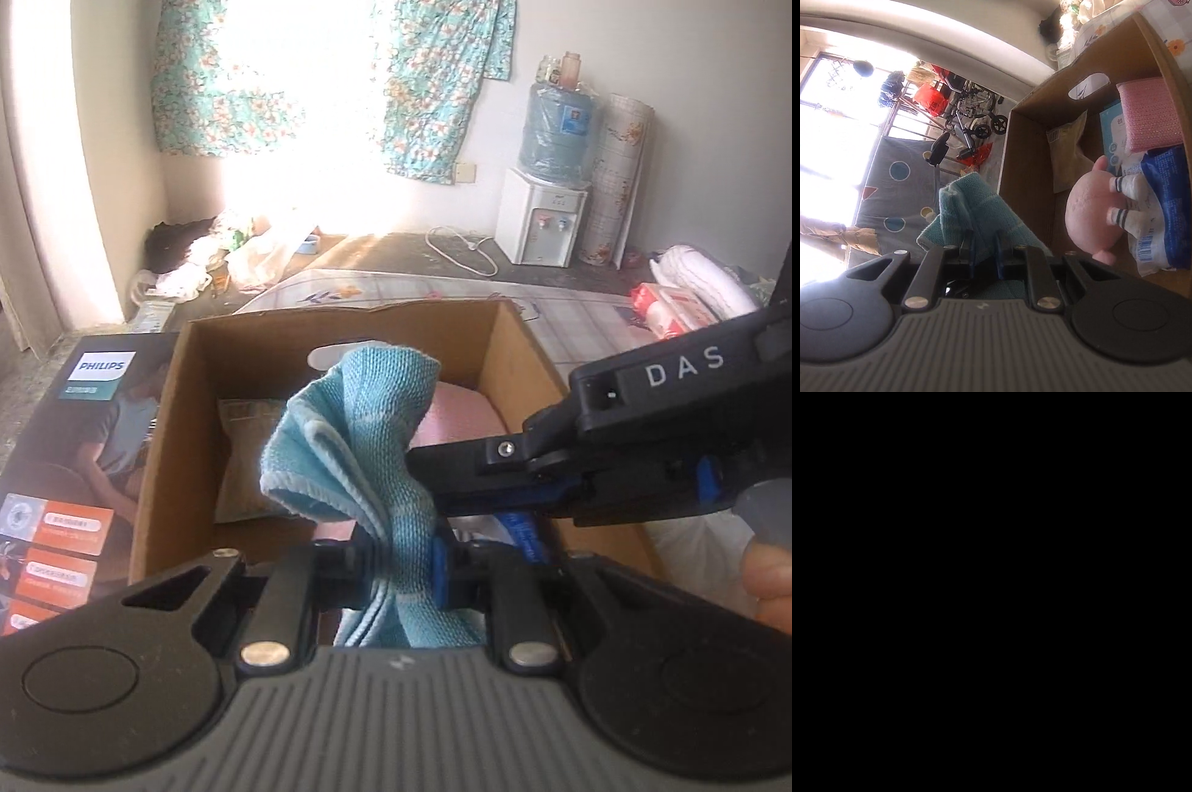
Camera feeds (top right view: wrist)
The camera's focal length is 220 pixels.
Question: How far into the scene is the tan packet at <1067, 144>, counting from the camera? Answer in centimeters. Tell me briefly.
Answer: That's 35.0 cm.

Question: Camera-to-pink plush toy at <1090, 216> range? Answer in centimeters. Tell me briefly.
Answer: Estimated at 23.4 cm.

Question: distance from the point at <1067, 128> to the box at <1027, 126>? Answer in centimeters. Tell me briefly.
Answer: 8.1 cm

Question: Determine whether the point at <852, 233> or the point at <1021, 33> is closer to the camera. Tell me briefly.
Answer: The point at <1021, 33>, it seems.

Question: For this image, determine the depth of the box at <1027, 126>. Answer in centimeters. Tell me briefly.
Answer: Approximately 40.6 cm.

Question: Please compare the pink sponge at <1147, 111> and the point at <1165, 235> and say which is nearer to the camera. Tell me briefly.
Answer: Closer: the point at <1165, 235>

